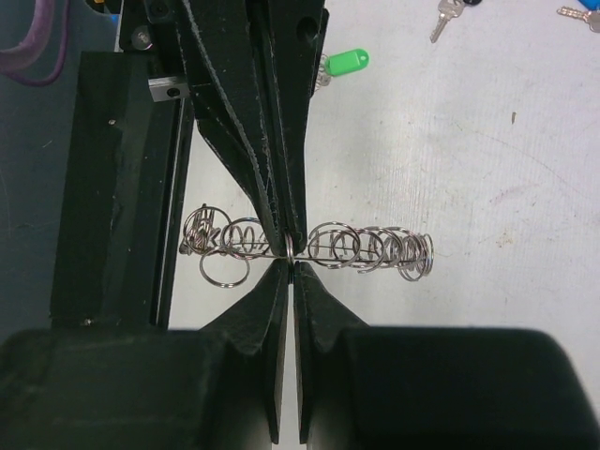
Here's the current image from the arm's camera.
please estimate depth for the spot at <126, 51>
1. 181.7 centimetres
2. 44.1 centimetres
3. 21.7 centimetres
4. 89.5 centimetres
2. 44.1 centimetres
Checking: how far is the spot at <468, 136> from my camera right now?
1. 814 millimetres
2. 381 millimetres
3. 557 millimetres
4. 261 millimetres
2. 381 millimetres
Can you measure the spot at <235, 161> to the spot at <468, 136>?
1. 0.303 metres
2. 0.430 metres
1. 0.303 metres
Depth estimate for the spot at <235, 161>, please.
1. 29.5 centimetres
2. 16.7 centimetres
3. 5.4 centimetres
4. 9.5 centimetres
2. 16.7 centimetres
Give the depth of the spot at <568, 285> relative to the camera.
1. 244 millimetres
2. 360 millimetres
2. 360 millimetres
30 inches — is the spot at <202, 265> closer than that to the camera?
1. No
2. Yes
2. Yes
